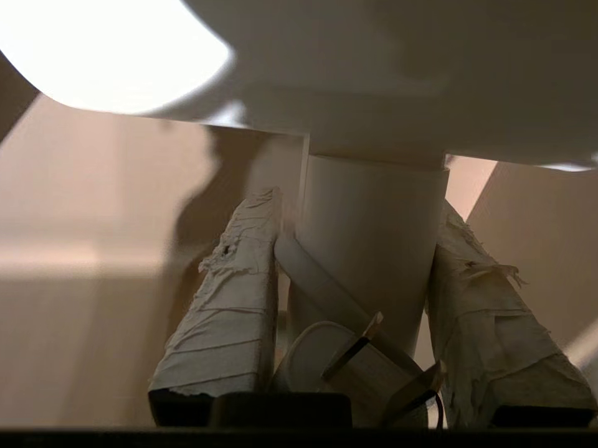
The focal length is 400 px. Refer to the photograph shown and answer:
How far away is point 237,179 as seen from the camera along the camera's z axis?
0.30 meters

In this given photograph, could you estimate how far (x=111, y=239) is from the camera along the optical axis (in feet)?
1.07

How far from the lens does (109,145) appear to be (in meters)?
0.24

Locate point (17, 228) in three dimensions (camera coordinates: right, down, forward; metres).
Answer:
(-0.213, 0.004, 0.309)

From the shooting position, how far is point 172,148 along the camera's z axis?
0.26 meters

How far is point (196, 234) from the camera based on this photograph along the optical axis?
33.4 centimetres

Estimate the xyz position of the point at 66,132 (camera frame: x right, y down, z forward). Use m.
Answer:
(-0.137, -0.054, 0.239)

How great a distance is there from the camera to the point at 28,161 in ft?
0.84

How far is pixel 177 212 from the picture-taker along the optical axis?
31.6cm

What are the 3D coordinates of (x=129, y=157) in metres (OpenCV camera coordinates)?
(-0.106, -0.041, 0.254)

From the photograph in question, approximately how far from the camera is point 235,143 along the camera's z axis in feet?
0.93

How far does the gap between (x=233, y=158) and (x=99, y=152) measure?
0.09m

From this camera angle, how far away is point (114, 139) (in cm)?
24.2
